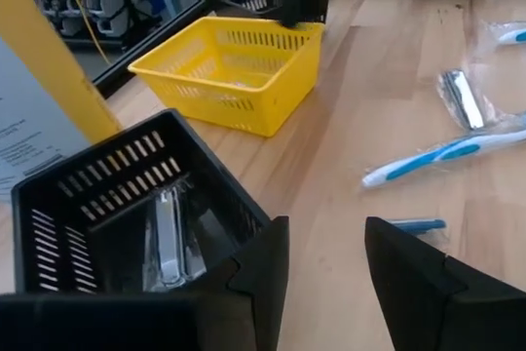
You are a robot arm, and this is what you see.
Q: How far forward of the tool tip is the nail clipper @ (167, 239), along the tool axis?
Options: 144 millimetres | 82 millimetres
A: 82 millimetres
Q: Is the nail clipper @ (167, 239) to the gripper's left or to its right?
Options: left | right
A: left
